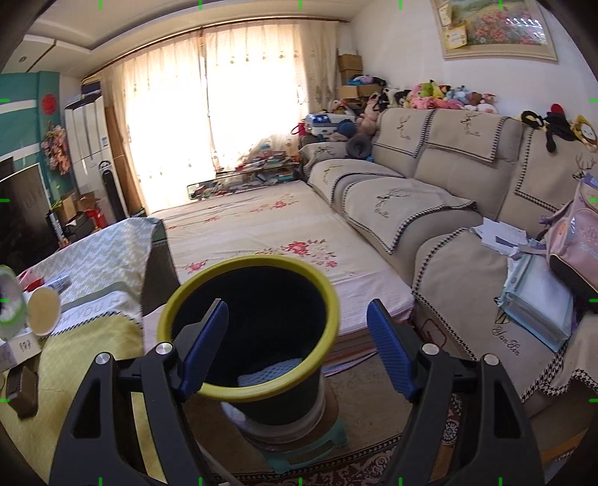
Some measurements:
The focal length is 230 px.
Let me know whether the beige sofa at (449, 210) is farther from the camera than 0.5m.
yes

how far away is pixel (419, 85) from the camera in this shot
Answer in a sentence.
The camera is separated from pixel (419, 85) by 1.33m.

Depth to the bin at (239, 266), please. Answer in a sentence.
From the viewpoint of this photo, the bin at (239, 266) is 0.36m away.

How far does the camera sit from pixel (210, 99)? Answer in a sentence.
In camera coordinates, pixel (210, 99) has a depth of 2.13m.

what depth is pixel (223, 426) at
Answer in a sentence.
In camera coordinates, pixel (223, 426) has a depth of 0.62m.

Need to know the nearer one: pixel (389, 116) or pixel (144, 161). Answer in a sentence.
Between pixel (144, 161) and pixel (389, 116), the nearer to the camera turns out to be pixel (389, 116).

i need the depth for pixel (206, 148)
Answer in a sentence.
The distance from the camera to pixel (206, 148) is 2.42m.

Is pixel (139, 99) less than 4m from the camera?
yes

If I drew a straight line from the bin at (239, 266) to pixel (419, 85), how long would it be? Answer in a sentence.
The bin at (239, 266) and pixel (419, 85) sit about 1.97m from each other.

